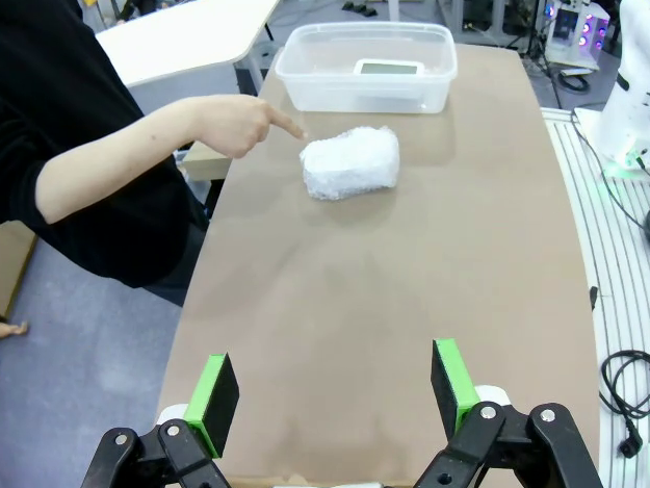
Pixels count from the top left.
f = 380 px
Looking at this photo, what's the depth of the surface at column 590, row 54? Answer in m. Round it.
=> About 2.10m.
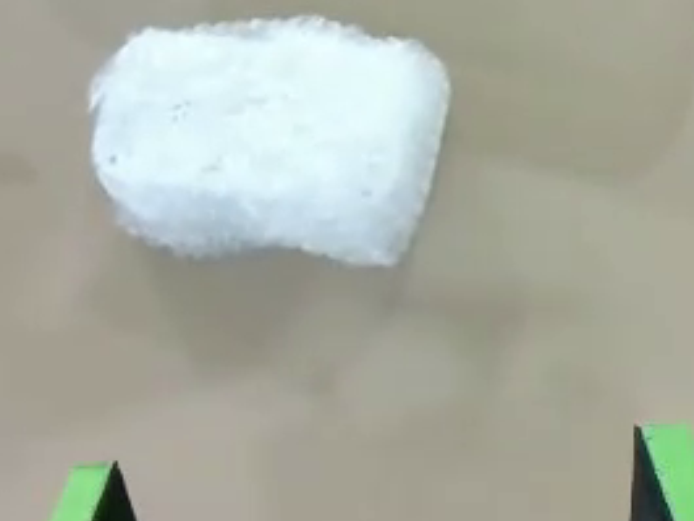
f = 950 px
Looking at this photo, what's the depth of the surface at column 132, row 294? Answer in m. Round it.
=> About 0.44m.
